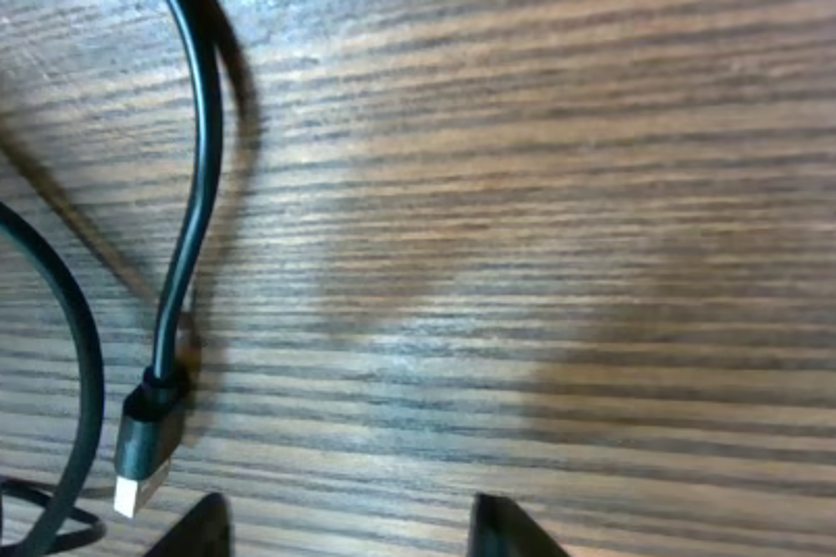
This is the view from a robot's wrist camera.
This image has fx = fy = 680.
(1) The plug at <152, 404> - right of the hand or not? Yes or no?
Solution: No.
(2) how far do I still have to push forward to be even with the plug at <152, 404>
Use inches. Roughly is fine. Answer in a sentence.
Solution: The remaining forward travel before the fingers are even with the plug at <152, 404> is 1 in.
